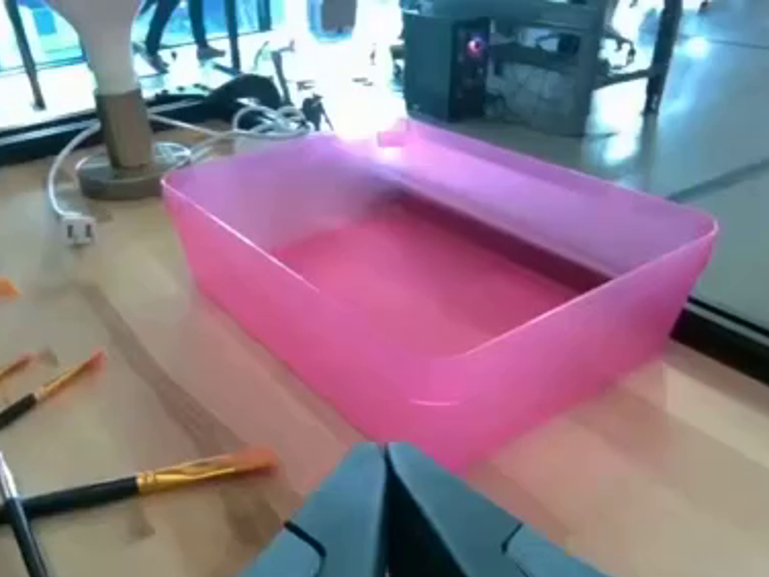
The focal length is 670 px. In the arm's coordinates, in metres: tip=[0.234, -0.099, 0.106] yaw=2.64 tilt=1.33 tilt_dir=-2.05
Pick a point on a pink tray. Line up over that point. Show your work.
Pink tray: pixel (438, 287)
Spot straight below the gripper: below the picture
Gap right in the picture ≈ 0.043 m
Gap up in the picture ≈ 0.282 m
Picture right, in the arm's axes = (cos(yaw), sin(yaw)) = (cos(2.64), sin(2.64)) = (-0.877, 0.481)
Picture up, in the arm's axes = (-sin(yaw), cos(yaw)) = (-0.481, -0.877)
Move = gap right × picture right + gap up × picture up = 0.043 × (-0.877, 0.481) + 0.282 × (-0.481, -0.877) = (-0.173, -0.227) m
Target = tip + move = (0.234, -0.099) + (-0.173, -0.227) = (0.061, -0.326) m
Distance to move = √((-0.173)² + (-0.227)²) = 0.285 m
Already lined up (within 0.02 m)? 0.285 ≥ 0.02, so no
